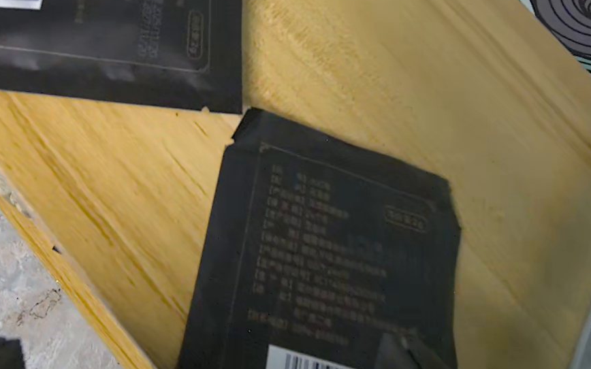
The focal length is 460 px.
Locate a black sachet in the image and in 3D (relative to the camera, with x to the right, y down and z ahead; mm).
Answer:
(319,297), at (5, 28, 138)

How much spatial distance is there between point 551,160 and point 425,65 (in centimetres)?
5.7

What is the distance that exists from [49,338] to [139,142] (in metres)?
0.34

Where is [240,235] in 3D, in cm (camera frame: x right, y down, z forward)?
(-1.6, 1.3, 13.0)

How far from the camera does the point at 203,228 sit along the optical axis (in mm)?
125

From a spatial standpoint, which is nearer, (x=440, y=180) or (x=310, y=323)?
(x=310, y=323)

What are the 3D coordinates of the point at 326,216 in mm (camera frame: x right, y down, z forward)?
(8, 8, 144)

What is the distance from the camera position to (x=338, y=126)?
15.1cm

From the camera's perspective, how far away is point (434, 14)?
181mm

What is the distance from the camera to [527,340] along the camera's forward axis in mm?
169

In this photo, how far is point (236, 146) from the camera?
0.13 metres

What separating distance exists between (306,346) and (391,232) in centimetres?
4.2

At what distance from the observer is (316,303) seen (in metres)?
0.14

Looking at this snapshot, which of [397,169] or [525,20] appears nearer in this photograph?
[397,169]

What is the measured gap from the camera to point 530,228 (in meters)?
0.18

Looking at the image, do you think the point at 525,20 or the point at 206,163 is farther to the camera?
the point at 525,20

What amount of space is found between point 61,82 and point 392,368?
3.93 inches

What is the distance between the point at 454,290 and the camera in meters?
0.16
